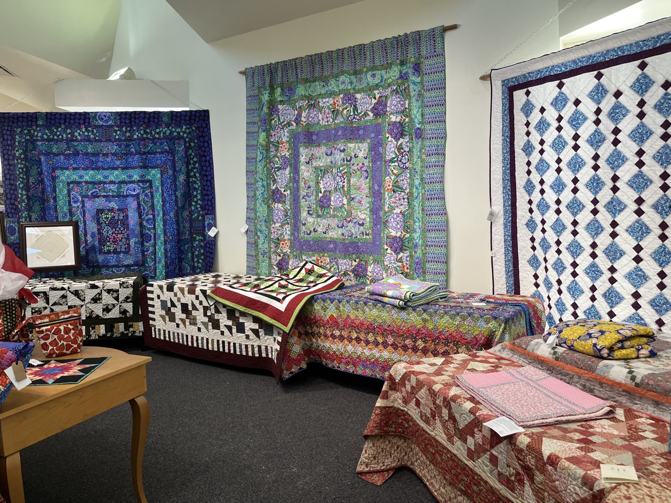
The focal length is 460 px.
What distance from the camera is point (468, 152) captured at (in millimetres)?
3156

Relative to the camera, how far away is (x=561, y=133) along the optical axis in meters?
2.69

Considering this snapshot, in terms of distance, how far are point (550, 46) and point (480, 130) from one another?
0.62 meters

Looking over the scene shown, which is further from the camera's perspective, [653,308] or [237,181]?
[237,181]

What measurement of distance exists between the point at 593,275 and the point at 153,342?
3304mm

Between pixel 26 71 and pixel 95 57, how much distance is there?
68cm

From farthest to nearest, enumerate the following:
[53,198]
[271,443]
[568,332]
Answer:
[53,198] > [271,443] > [568,332]

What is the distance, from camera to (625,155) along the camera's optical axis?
8.00 ft

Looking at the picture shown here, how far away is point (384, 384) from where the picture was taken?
2000mm

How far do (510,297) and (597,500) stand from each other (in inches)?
71.0

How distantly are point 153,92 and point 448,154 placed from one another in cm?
286

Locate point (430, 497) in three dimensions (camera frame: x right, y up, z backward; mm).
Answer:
(383, -990, -1835)

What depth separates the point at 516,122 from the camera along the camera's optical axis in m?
2.91

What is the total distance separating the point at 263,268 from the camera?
4.10m

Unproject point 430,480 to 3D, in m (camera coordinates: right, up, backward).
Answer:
(0.38, -0.91, -1.81)

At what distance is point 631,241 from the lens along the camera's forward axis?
2.44 m

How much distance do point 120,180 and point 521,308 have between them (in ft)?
12.0

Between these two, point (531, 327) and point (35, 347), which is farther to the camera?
point (531, 327)

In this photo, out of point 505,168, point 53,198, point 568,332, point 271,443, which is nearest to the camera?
point 568,332

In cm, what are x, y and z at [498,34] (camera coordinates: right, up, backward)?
(106, 141, -296)

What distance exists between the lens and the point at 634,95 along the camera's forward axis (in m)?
2.38

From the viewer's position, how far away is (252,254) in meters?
4.15

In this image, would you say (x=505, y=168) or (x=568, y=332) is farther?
(x=505, y=168)
